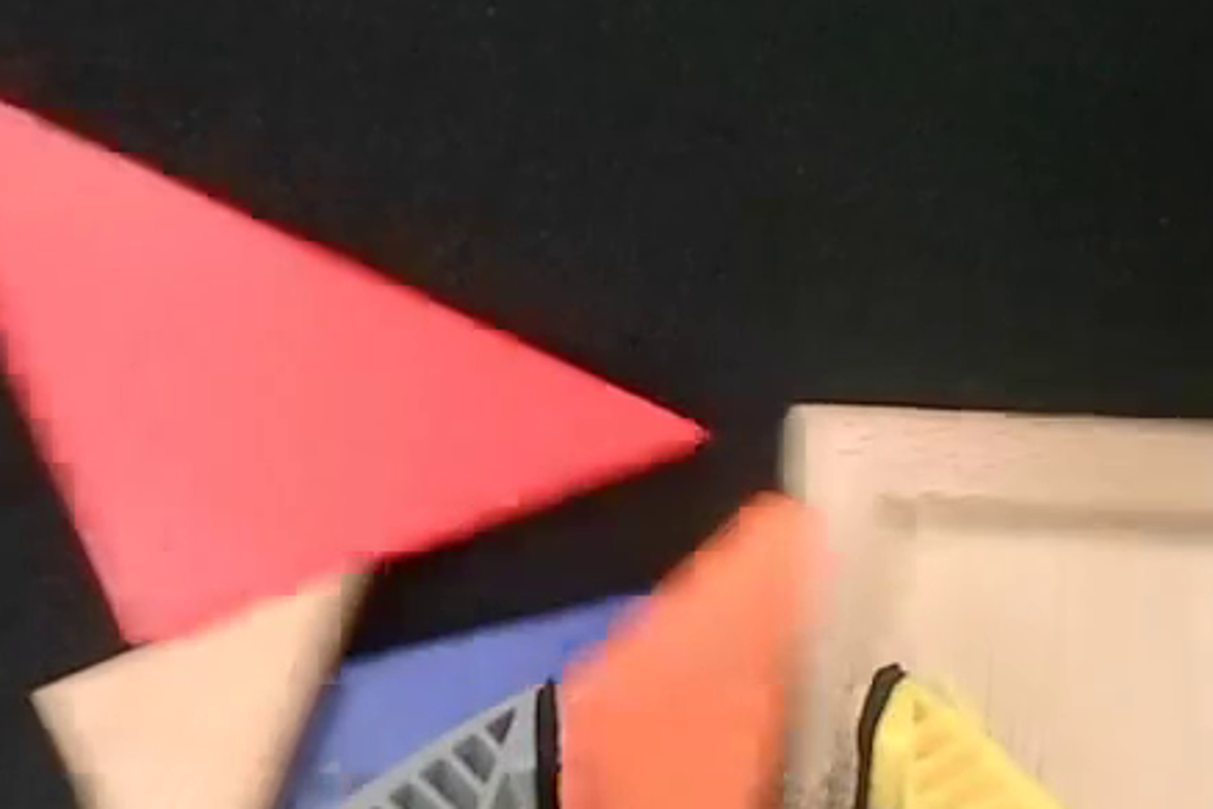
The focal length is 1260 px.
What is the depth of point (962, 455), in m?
0.154
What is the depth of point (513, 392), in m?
0.141
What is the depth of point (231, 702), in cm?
13.8
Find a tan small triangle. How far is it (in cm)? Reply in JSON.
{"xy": [173, 732], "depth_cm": 13.8}
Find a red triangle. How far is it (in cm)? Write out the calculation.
Location: (258, 419)
Opposite edges: (122, 628), (298, 239)
Size in the image = √((298 − 122)² + (628 − 239)²) = 427 px
True size ≈ 4.8 cm
Distance = focal length × true size / size in the image = 1260 × 4.8 / 427 = 14.2 cm
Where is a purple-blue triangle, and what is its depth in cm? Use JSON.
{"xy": [394, 702], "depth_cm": 14.6}
